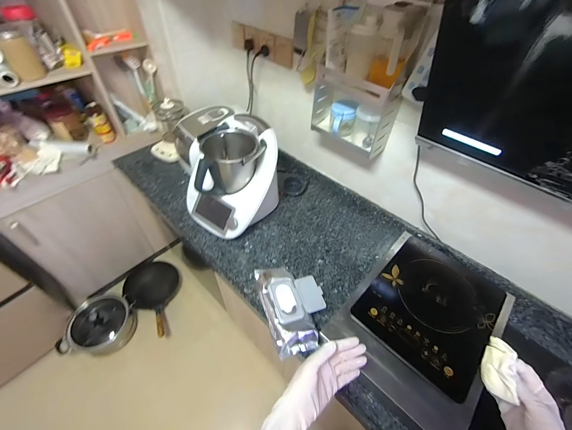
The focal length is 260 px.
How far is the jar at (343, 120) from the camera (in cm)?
83.0
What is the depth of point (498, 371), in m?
0.386
